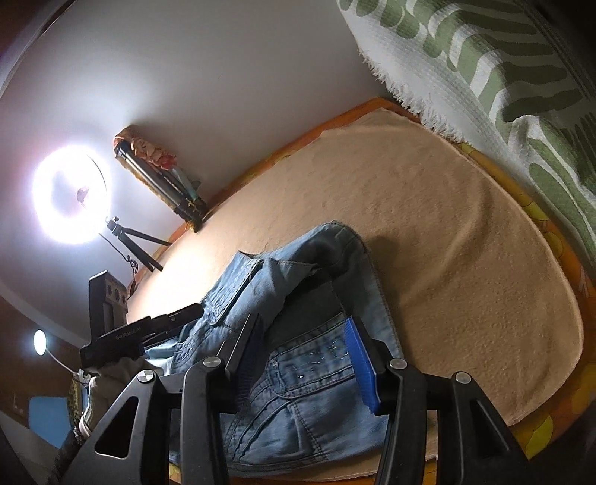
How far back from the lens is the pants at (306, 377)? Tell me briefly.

About 17.1 cm from the camera.

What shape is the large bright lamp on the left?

It is a round ring with an open middle.

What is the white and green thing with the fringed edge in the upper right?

It looks like a blanket or throw with a green leafy pattern.

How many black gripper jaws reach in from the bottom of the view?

Two gripper jaws reach in from the bottom.

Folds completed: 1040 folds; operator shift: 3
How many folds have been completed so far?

1040 folds have been completed.

